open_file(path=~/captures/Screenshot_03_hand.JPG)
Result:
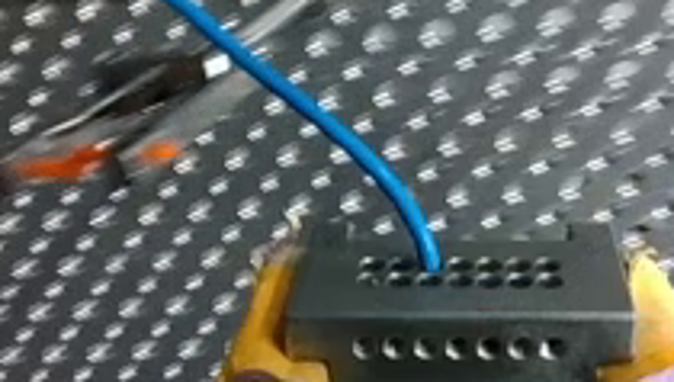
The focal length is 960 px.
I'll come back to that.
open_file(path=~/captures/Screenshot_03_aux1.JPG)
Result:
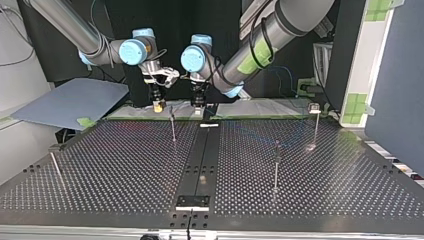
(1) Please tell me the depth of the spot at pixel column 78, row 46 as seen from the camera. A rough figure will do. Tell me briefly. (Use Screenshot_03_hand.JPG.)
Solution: Looks like 356 millimetres.
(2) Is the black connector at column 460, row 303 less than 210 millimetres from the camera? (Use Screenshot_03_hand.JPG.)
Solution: Yes
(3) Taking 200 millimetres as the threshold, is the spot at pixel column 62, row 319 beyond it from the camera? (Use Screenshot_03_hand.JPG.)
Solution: Yes
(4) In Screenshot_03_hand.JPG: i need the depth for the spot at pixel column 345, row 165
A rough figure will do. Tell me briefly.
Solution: Approximately 349 millimetres.
